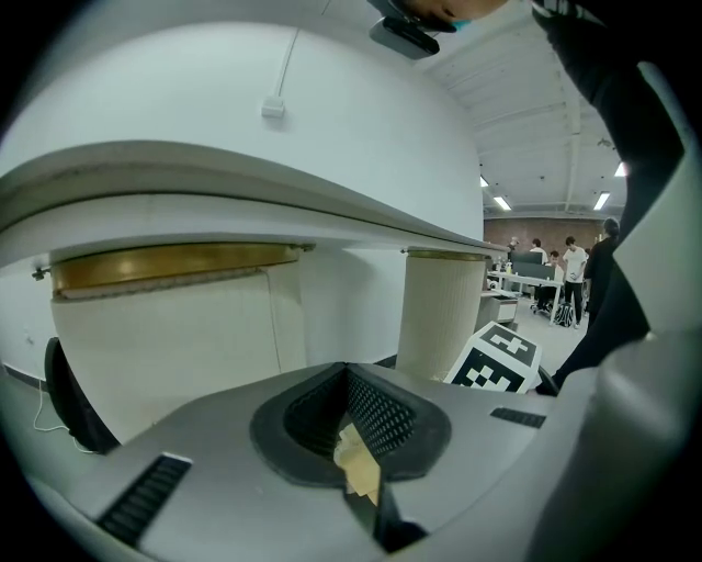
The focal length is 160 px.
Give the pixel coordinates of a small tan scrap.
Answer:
(360, 462)

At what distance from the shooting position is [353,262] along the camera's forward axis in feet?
2.455

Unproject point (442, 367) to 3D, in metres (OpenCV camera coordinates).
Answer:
(0.331, 0.296, 0.497)

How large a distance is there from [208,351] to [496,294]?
1.636 meters

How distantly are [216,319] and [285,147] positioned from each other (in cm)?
70.5

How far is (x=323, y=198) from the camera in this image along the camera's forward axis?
0.309 ft

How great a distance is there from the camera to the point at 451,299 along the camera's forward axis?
1.479ft

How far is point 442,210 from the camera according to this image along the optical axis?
3.274 feet

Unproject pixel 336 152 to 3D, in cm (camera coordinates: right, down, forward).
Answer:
(-5.0, -56.9, 61.1)

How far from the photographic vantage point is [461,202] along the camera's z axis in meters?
1.103

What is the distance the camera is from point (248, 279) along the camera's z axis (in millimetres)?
129

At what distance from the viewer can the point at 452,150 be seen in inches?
38.78

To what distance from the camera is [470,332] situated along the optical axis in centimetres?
48.9

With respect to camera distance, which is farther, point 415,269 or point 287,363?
point 415,269

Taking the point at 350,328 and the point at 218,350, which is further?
the point at 350,328

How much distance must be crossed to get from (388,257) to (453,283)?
0.432m

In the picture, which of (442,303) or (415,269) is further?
(415,269)

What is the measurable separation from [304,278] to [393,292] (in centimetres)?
49.1
